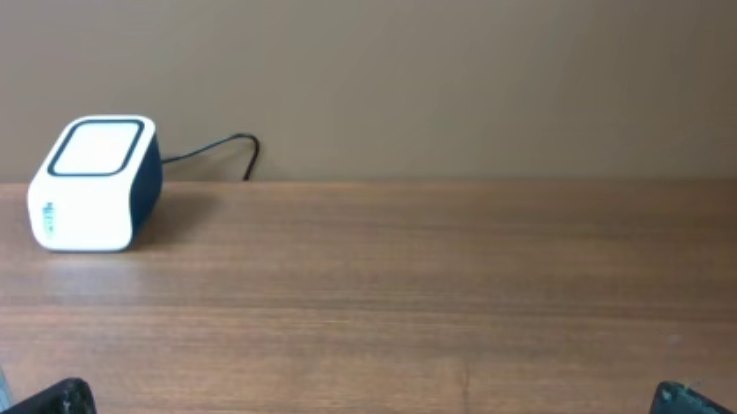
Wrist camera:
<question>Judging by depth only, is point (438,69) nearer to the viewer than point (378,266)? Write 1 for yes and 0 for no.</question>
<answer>0</answer>
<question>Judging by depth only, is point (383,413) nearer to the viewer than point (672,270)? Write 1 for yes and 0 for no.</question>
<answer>1</answer>
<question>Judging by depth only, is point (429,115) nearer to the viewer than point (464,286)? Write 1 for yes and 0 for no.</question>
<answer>0</answer>
